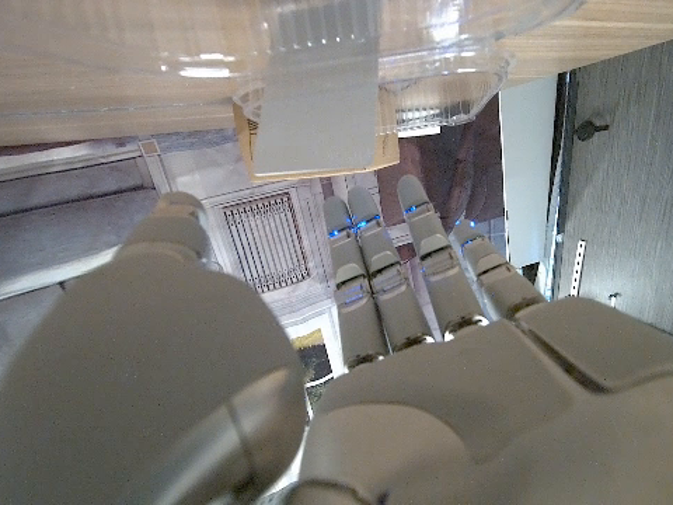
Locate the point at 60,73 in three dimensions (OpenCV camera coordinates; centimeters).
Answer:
(-18.4, -11.1, 23.8)

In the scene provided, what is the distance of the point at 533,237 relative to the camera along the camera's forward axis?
1791 millimetres

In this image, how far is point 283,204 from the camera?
0.707 meters

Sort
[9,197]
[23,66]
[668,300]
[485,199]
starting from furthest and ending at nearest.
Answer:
[668,300]
[485,199]
[9,197]
[23,66]

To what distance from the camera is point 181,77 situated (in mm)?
279

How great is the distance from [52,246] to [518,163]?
6.212ft

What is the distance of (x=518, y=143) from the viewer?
5.329 ft

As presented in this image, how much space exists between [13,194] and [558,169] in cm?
210.0

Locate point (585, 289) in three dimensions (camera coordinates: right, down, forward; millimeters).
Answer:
(1396, 190, 1589)

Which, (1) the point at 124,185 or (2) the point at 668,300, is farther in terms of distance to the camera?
(2) the point at 668,300

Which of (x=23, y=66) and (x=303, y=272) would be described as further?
(x=303, y=272)

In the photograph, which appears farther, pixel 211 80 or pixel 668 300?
pixel 668 300

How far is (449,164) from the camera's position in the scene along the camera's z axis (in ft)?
2.555

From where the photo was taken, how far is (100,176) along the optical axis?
24.75 inches

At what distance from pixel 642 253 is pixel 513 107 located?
0.894m

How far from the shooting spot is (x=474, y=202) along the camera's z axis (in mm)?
803

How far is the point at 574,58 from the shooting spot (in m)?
0.339

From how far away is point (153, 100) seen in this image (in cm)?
34.8

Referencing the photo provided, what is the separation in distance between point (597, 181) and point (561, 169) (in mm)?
212

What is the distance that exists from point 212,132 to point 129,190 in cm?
18.2

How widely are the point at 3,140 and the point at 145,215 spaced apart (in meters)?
0.195

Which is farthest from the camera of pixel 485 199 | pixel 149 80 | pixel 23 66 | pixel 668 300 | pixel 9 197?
pixel 668 300

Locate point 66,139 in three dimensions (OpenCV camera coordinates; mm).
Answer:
(-445, -172, 584)
